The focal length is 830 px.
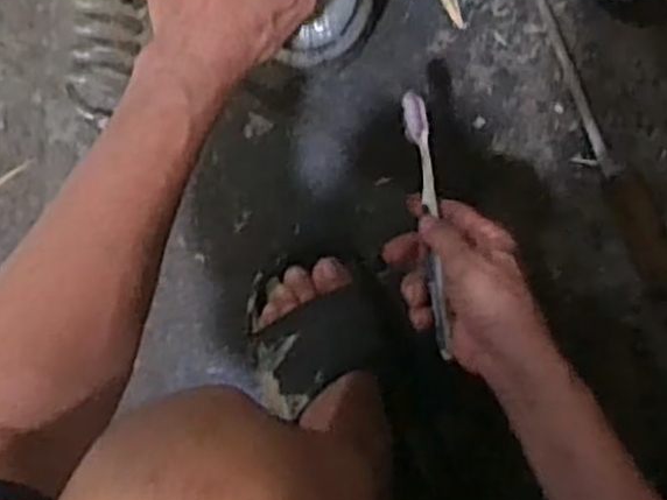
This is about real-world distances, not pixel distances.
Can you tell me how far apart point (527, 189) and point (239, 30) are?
1.132 ft

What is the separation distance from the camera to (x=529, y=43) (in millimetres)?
699

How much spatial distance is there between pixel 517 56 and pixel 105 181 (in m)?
0.413

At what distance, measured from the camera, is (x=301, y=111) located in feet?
2.364

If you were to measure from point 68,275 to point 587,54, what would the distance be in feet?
1.605

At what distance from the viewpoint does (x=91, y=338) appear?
15.28 inches

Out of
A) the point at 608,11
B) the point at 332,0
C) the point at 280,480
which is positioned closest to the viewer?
the point at 280,480

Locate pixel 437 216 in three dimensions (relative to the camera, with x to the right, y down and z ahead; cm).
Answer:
(7.4, -2.4, 57.5)

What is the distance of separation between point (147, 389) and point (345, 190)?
0.243 meters

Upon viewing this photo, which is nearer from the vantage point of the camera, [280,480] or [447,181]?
[280,480]

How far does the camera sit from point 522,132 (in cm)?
71.0

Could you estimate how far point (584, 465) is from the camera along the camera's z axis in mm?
481

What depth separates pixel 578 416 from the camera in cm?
48.3

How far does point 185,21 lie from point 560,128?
372 millimetres

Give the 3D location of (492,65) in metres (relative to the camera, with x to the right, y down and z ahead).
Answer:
(0.139, -0.160, 0.704)

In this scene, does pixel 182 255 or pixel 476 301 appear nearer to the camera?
pixel 476 301

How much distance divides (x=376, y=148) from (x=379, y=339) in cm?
16.5

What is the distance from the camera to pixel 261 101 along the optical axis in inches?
28.30

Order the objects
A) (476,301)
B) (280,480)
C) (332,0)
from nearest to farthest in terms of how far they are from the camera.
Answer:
(280,480)
(476,301)
(332,0)

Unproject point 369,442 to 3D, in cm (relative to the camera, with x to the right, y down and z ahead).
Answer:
(2.9, 14.5, 63.5)

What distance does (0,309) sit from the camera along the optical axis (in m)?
0.378

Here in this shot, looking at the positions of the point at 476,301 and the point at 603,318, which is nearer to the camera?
the point at 476,301

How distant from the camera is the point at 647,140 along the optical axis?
27.56 inches
